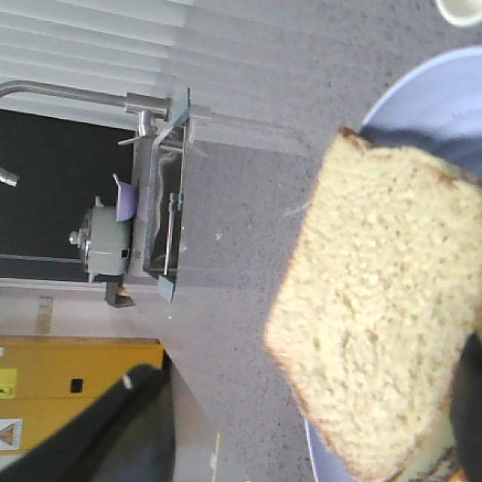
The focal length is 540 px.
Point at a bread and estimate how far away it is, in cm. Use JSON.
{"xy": [413, 258], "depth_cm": 18.3}
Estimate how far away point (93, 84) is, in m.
1.36
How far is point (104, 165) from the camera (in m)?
1.78
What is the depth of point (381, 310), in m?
0.19
